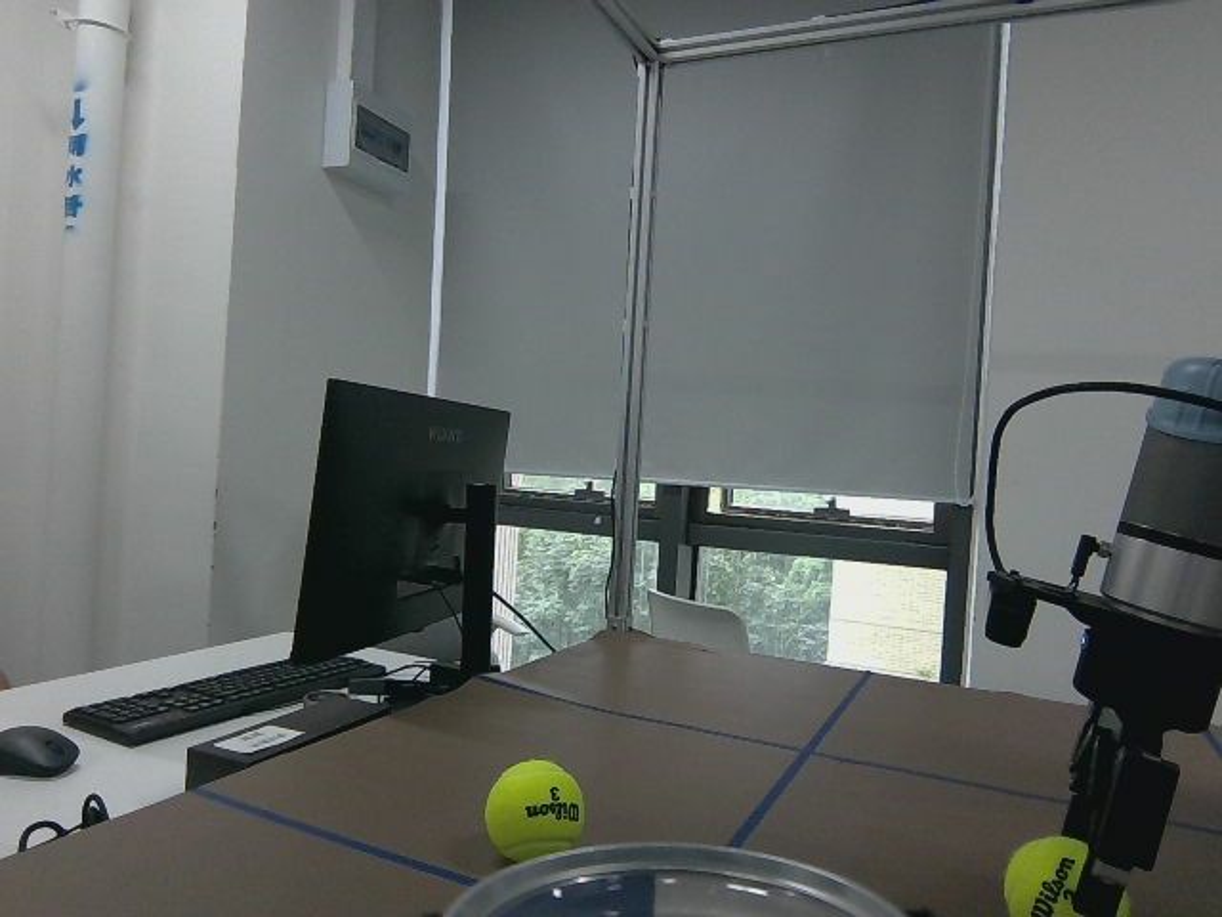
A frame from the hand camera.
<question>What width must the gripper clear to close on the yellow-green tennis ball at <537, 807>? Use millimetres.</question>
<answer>67</answer>
